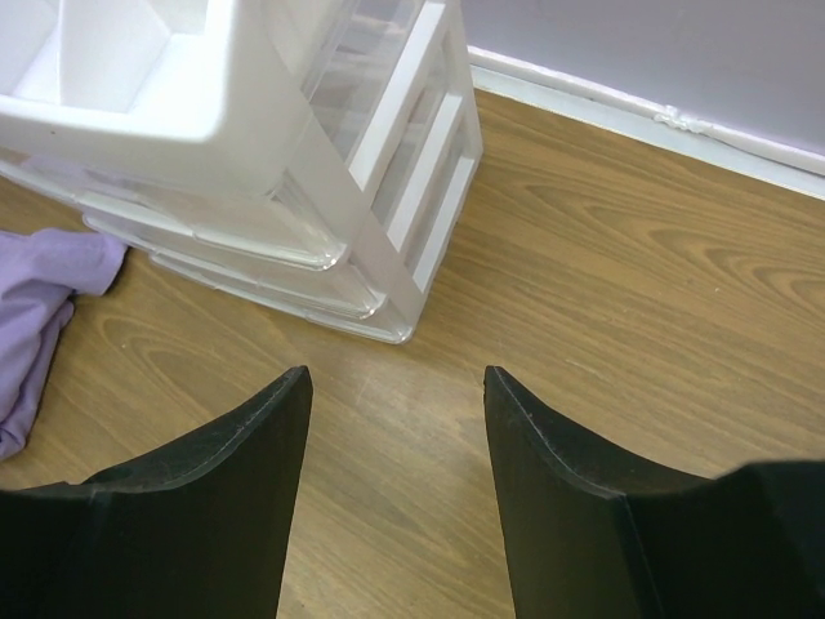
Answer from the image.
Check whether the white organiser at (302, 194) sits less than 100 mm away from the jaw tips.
yep
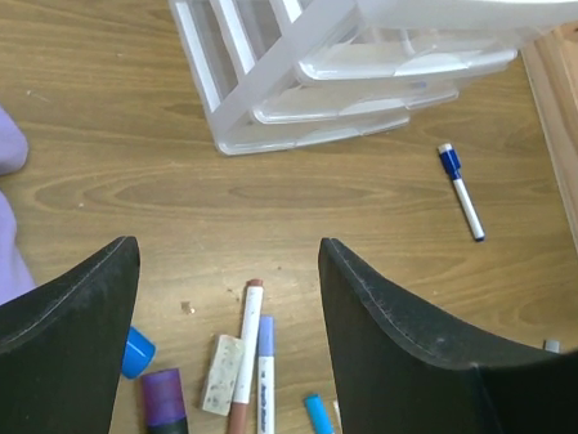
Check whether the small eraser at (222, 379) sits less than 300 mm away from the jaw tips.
yep
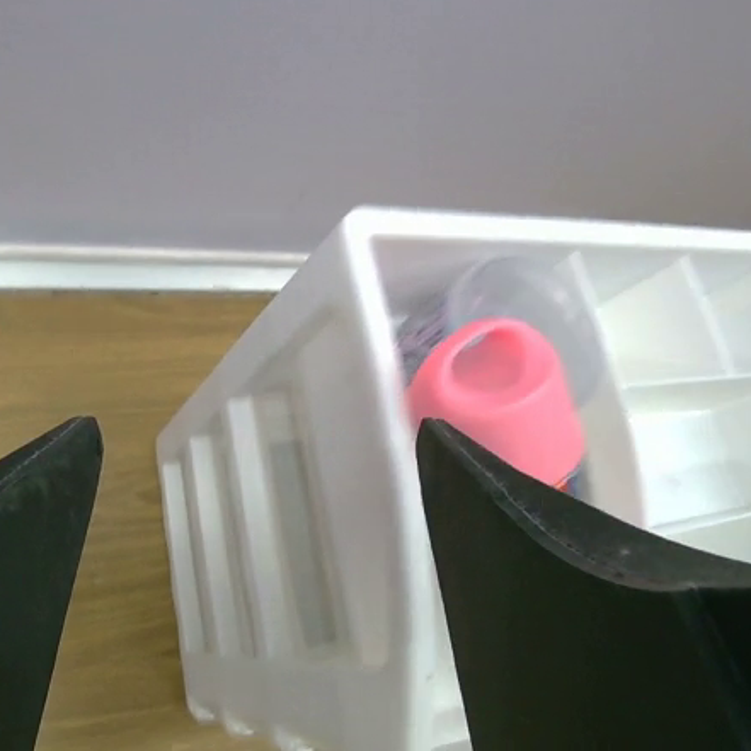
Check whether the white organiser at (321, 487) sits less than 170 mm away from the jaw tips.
yep
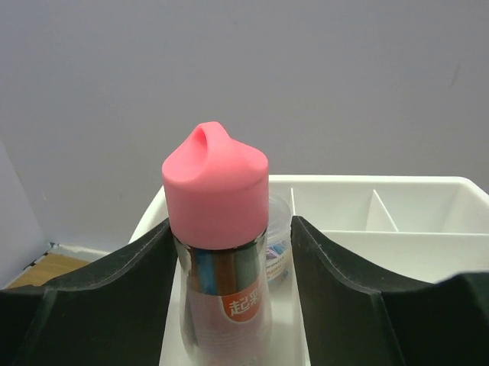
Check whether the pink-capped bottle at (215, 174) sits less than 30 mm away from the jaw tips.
nope
